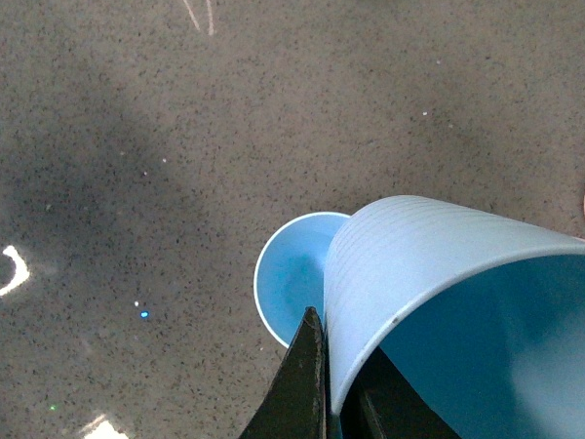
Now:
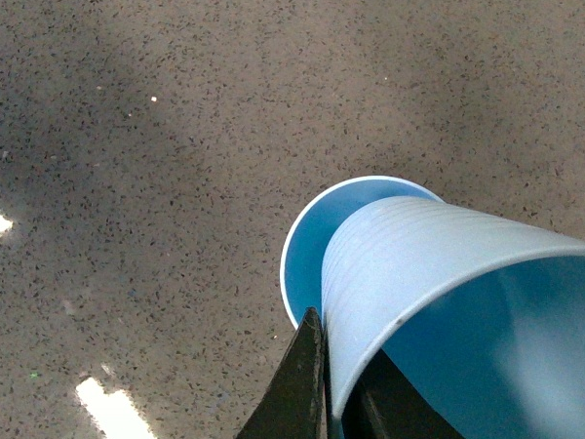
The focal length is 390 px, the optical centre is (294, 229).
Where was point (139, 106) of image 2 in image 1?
[153, 166]
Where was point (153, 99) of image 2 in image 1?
[164, 160]
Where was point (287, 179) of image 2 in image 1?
[270, 219]
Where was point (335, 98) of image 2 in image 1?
[308, 154]
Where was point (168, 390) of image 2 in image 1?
[173, 396]
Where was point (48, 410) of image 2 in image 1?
[75, 413]
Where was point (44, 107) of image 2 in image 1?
[79, 170]
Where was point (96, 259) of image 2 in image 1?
[116, 288]
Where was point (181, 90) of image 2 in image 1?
[186, 152]
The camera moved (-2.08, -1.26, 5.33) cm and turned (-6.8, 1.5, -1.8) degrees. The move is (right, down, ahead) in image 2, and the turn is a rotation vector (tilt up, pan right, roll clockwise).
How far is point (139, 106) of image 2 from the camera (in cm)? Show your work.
Match in image 1: (153, 166)
Lens distortion: small
Corrected for the turn = (153, 166) rotated by (6.8, -1.5, 1.8) degrees = (140, 112)
Disparity in y = 112 − 106 = 6 px, too small to triangulate
Depth ≈ 23.4 cm
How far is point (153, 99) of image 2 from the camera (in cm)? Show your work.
Match in image 1: (164, 160)
Lens distortion: small
Corrected for the turn = (164, 160) rotated by (6.8, -1.5, 1.8) degrees = (152, 106)
Disparity in y = 106 − 99 = 7 px, too small to triangulate
Depth ≈ 23.6 cm
